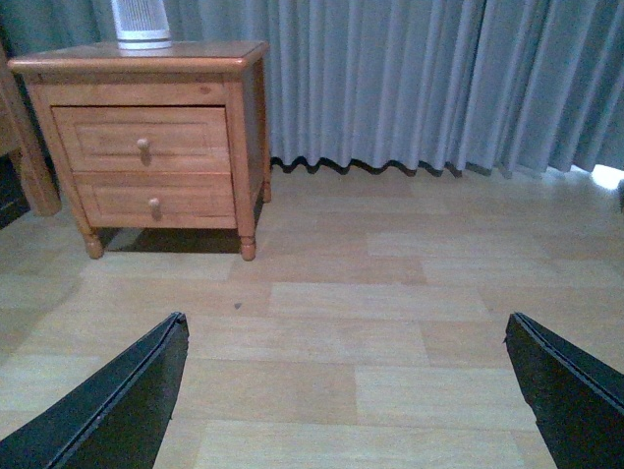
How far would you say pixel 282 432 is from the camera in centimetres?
63.1

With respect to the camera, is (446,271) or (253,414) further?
(446,271)

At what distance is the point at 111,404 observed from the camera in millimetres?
69

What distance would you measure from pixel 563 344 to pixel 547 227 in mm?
1317

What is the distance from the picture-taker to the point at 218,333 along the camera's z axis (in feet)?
2.710

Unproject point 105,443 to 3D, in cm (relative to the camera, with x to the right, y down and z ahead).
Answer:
(-3.6, 3.7, 6.7)

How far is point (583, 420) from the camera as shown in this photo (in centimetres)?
7.6

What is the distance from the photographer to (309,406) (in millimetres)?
675

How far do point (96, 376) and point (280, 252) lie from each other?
40.49 inches

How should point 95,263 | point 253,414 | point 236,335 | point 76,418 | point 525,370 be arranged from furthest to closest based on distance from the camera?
point 95,263
point 236,335
point 253,414
point 525,370
point 76,418

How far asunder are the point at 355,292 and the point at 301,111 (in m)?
0.667

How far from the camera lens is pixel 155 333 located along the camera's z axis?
0.291 feet

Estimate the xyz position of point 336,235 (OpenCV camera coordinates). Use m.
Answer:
(0.073, 0.003, 1.177)

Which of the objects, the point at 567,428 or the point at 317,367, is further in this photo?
the point at 317,367

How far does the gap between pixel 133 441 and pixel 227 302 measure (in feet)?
2.827

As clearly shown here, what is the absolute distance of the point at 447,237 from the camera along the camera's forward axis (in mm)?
1166

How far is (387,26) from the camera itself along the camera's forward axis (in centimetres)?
117.2

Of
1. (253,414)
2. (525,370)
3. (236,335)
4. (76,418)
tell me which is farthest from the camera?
(236,335)

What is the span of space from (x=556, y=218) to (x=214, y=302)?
3.595 feet

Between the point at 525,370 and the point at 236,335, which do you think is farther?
the point at 236,335

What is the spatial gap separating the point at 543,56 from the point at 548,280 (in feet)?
2.259

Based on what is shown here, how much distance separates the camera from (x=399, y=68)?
123.5cm

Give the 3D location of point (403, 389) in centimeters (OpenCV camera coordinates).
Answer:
(16.7, 28.4, 70.8)
